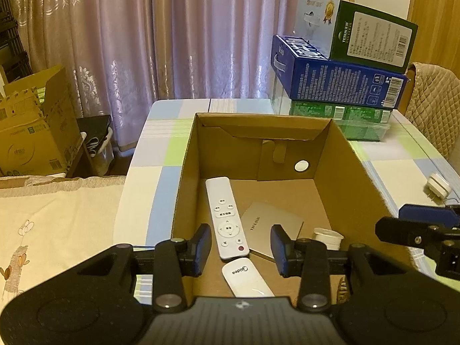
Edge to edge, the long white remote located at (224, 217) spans 39 millimetres.
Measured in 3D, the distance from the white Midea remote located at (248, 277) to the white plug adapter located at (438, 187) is 422 millimetres.
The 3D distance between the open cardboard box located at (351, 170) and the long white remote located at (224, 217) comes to 188 millimetres.
